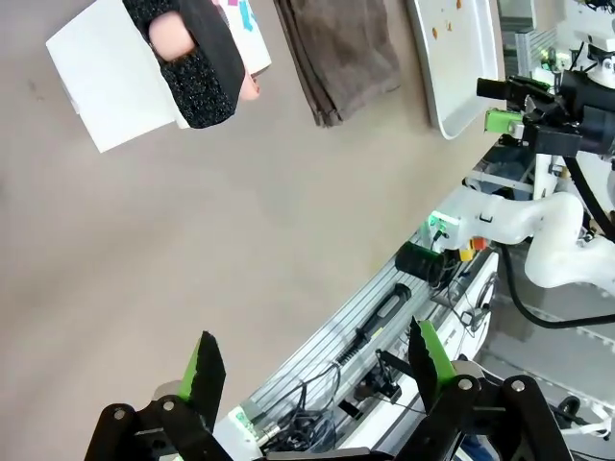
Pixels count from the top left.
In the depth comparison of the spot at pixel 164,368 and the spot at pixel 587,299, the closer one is the spot at pixel 164,368.
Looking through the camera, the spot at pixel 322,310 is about 49 cm away.
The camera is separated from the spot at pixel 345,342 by 82 cm.
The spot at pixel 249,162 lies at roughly 33 cm from the camera.
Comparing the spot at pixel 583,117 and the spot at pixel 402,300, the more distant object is the spot at pixel 402,300.
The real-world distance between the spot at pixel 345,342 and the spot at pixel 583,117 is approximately 70 cm.
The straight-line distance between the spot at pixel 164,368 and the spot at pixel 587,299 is 382 cm.
